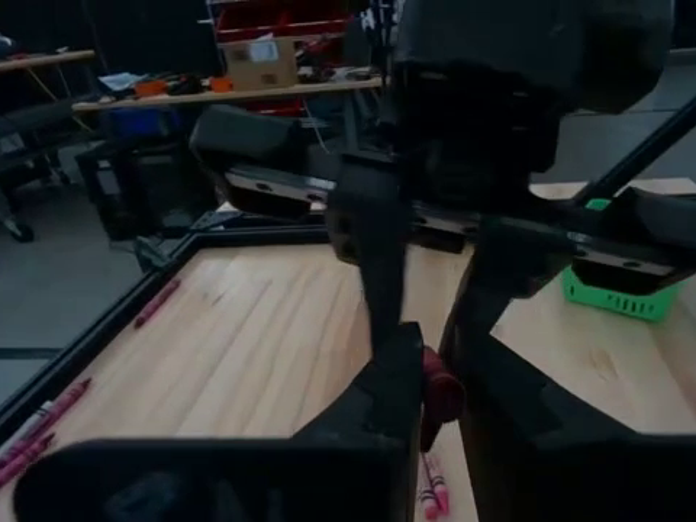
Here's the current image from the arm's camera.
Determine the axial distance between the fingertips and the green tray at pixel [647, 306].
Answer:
Looks like 29.2 centimetres.
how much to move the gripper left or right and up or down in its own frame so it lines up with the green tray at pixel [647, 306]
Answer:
Move 21.4 centimetres right and 12.5 centimetres down.
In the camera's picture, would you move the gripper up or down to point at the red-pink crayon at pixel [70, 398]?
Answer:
The answer is down.
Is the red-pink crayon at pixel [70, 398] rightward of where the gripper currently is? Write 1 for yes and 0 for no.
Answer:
0
